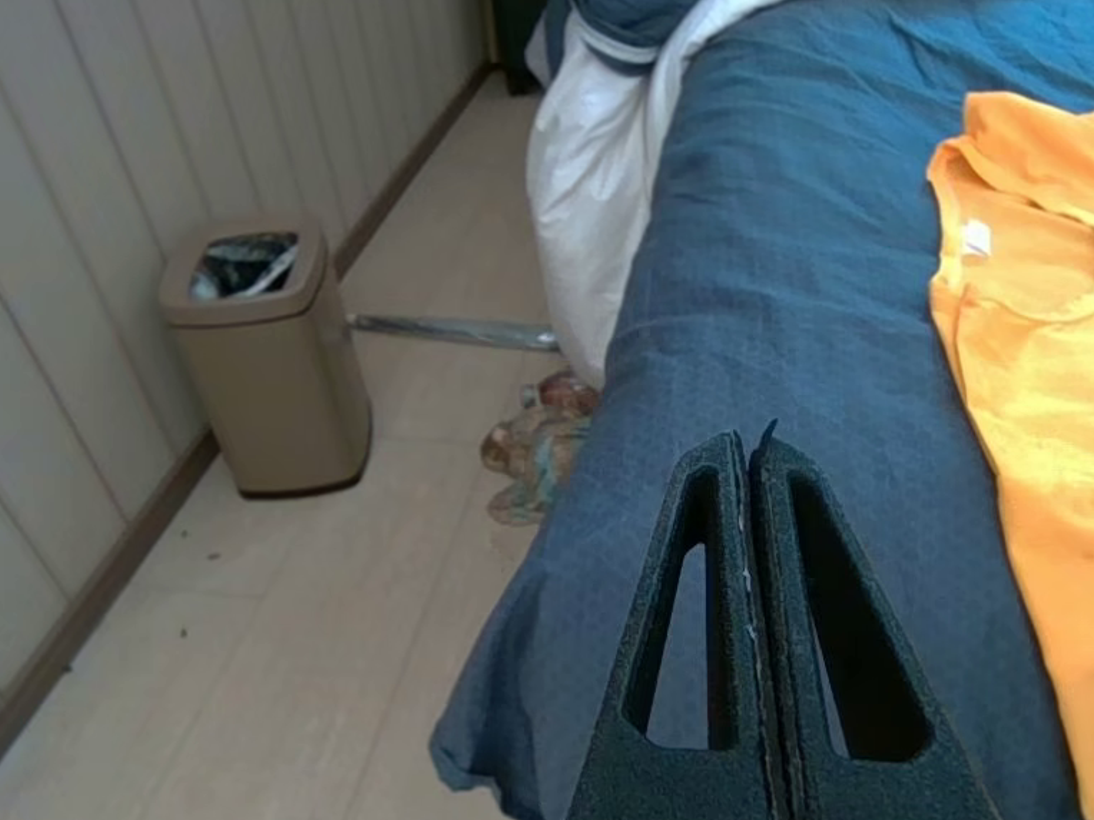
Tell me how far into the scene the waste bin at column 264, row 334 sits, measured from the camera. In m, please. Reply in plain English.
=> The distance from the camera to the waste bin at column 264, row 334 is 1.016 metres.
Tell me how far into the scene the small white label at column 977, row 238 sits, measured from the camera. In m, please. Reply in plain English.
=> The distance from the camera to the small white label at column 977, row 238 is 0.490 metres.
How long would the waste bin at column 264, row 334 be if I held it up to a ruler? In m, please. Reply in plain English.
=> Measured end to end, the waste bin at column 264, row 334 is approximately 0.334 metres.
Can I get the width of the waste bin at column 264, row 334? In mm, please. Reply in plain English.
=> In reality, the waste bin at column 264, row 334 is 176 millimetres wide.
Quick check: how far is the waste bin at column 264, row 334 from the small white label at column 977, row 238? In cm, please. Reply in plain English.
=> The Euclidean distance from the waste bin at column 264, row 334 to the small white label at column 977, row 238 measures 80.0 centimetres.
